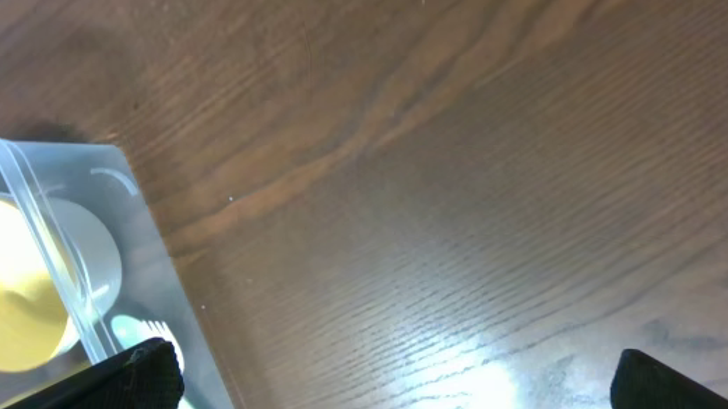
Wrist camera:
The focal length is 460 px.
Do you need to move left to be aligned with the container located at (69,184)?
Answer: yes
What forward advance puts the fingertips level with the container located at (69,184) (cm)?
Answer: 20.9
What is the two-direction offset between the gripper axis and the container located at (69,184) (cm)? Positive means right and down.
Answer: (-21.6, 3.5)
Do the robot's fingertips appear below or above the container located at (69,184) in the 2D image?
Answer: below
